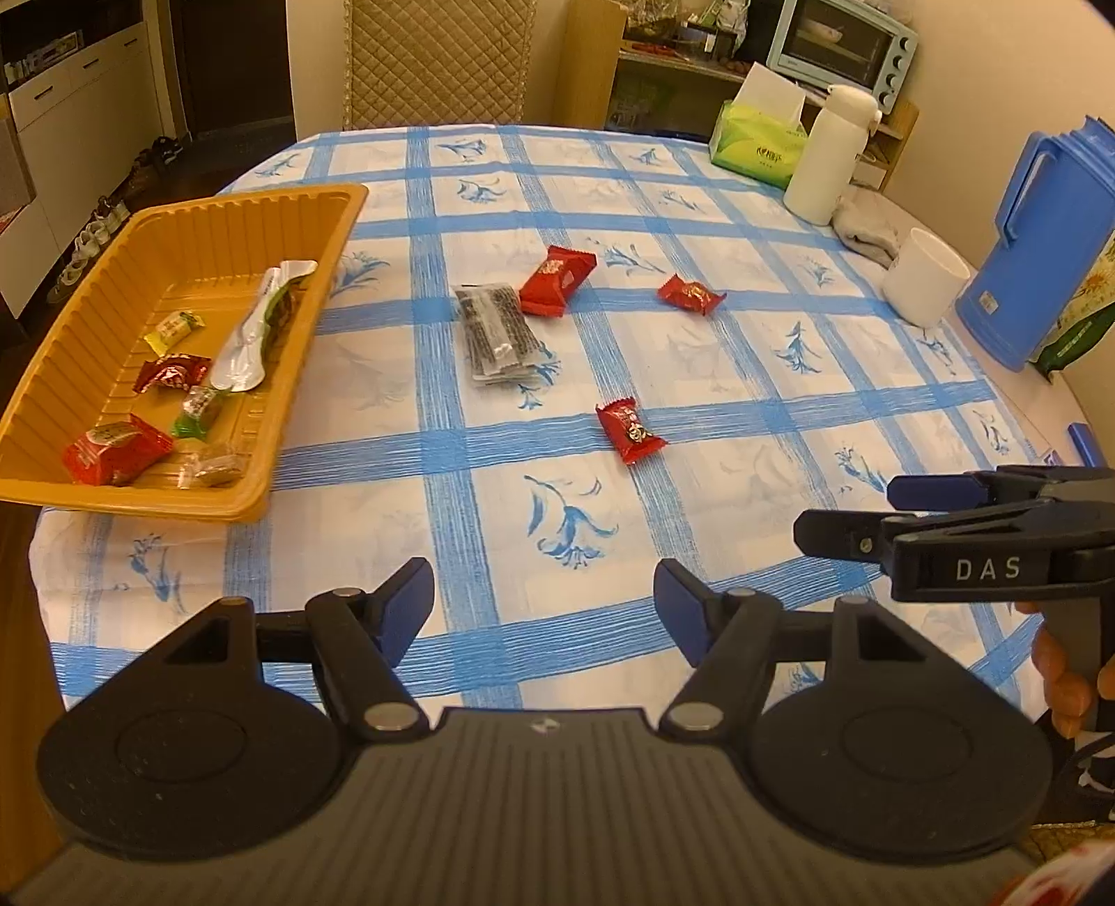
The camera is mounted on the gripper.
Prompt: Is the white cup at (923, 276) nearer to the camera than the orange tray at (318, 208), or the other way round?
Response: Between the orange tray at (318, 208) and the white cup at (923, 276), the one more in the foreground is the orange tray.

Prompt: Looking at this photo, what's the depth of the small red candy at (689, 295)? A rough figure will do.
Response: The z-distance from the camera to the small red candy at (689, 295) is 0.38m.

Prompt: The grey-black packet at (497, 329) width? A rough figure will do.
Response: Measured across, the grey-black packet at (497, 329) comes to 0.04m.

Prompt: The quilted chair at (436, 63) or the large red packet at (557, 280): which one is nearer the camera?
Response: Between the quilted chair at (436, 63) and the large red packet at (557, 280), the lens is nearest to the large red packet.

